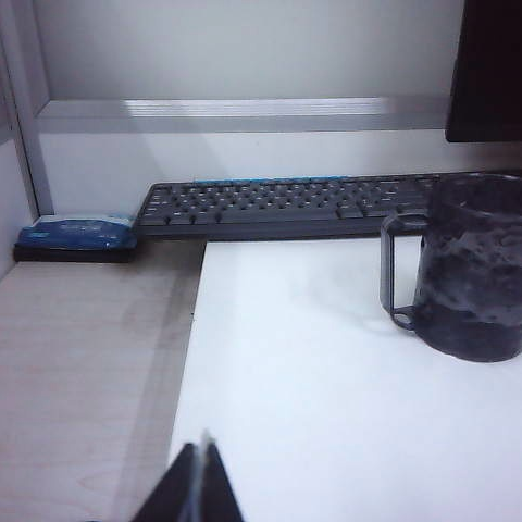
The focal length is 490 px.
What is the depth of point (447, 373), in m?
0.297
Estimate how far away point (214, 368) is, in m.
0.304
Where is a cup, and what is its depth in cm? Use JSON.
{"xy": [492, 227], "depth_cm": 26.8}
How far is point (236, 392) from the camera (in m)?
0.284
